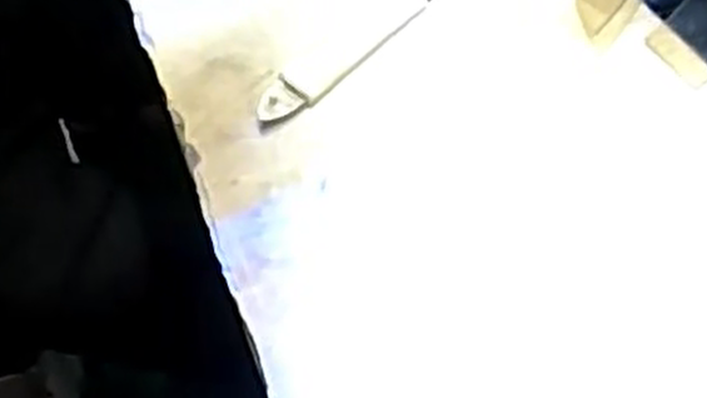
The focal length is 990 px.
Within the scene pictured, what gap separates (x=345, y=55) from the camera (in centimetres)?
58.7

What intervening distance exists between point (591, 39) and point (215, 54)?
0.226 m

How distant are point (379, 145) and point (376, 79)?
0.053m

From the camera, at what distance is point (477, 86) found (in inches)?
22.42

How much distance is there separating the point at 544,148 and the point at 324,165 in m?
0.118

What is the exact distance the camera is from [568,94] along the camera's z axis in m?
0.564

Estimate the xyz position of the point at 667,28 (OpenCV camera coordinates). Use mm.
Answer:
(182, -99, 576)

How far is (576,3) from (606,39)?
0.037 m

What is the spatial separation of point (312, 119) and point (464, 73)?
9.6 cm

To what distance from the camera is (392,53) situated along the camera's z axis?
0.591 metres

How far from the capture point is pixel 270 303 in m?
0.472

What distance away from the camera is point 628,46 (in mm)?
580

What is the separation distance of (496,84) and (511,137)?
0.141ft

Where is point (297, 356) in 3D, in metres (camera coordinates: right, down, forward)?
(-0.026, 0.071, 0.457)

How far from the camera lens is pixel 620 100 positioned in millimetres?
557

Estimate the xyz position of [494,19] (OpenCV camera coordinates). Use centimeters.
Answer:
(8.7, -11.1, 60.8)

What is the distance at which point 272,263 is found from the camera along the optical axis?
48.4 centimetres

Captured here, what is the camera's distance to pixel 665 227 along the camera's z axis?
18.96 inches
